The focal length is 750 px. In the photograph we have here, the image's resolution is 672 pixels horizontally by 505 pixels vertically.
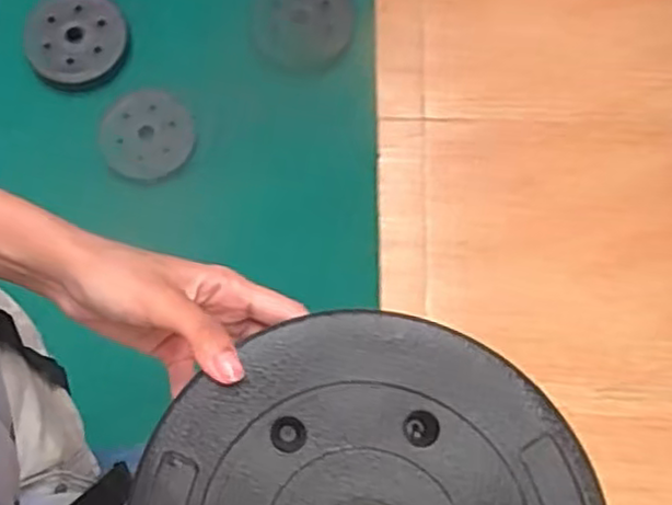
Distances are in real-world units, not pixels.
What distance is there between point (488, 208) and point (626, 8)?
469 millimetres

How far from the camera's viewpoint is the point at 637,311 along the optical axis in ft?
4.457

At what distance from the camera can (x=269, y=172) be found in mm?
1414

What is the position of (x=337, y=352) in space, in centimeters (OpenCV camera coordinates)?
(0.0, 4.1, 31.4)

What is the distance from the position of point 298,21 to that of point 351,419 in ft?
3.992

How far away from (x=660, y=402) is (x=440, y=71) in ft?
2.245

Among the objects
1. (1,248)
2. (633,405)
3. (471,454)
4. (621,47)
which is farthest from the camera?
(621,47)

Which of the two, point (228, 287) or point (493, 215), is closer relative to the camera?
point (228, 287)

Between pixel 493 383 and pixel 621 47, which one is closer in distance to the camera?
pixel 493 383

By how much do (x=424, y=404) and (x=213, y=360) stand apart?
8.7 centimetres

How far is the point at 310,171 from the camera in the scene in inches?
55.42

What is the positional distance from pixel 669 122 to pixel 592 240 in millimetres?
266

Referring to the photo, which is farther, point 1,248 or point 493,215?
point 493,215

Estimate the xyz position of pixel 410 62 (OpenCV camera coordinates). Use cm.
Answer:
(13.2, -34.8, 143.1)

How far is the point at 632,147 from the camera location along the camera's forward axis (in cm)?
142.1

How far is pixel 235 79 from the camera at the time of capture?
144.5 cm

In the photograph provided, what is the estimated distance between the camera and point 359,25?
1.394 m

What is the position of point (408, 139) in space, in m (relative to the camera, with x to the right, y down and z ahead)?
(0.126, -0.203, 1.397)

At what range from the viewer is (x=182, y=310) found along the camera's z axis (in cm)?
31.1

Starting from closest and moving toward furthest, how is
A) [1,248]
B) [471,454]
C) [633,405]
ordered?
[471,454]
[1,248]
[633,405]

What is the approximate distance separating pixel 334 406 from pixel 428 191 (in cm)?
109.5

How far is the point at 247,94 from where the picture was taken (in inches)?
56.57

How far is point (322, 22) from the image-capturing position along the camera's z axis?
1407mm
